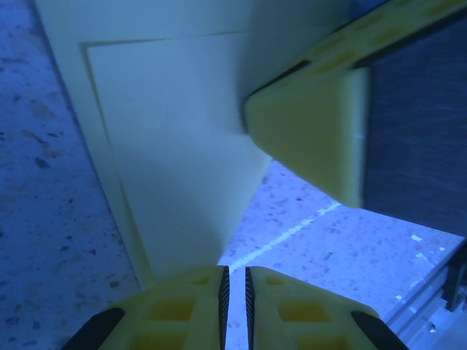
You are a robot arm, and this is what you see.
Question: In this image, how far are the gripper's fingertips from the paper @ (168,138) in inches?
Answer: About 2.0 inches from the paper @ (168,138).

